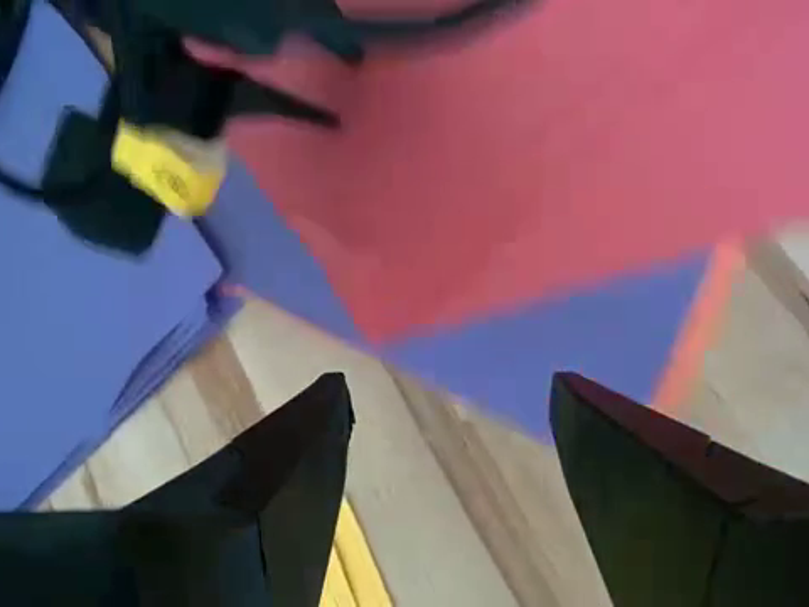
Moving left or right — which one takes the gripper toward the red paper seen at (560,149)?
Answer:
right
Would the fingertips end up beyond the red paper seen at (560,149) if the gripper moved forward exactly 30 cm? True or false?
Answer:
true
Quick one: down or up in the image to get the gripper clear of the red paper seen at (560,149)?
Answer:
down
